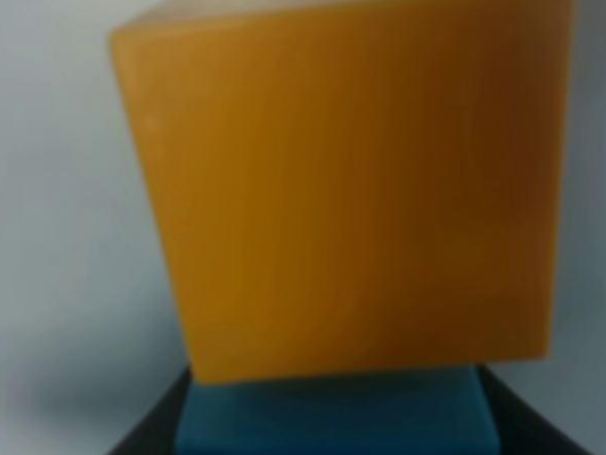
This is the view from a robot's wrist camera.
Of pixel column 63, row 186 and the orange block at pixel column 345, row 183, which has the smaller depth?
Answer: The orange block at pixel column 345, row 183
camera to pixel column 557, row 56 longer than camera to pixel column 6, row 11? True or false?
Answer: False
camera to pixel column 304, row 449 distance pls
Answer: 91 mm
